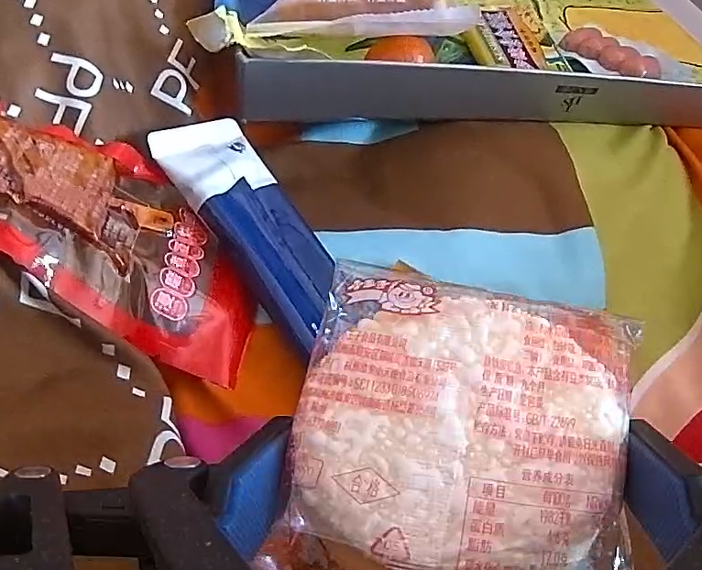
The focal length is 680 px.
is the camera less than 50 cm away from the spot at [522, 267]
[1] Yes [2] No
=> [1] Yes
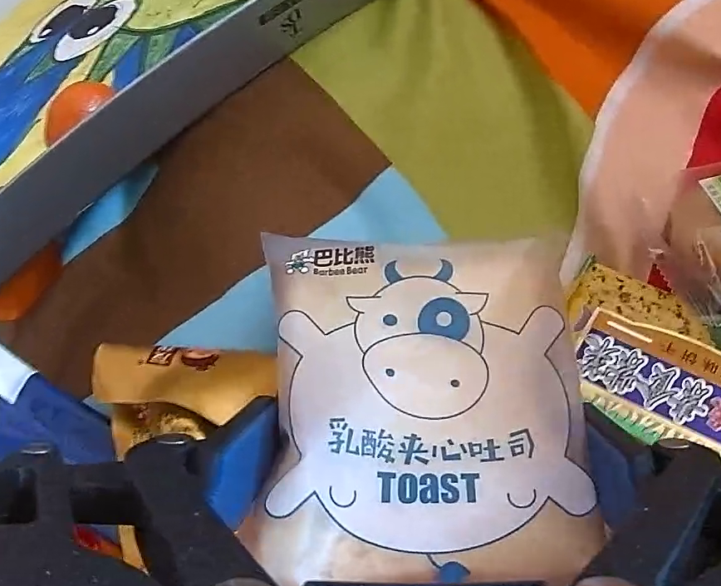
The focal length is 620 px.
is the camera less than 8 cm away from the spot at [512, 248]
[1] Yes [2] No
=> [2] No
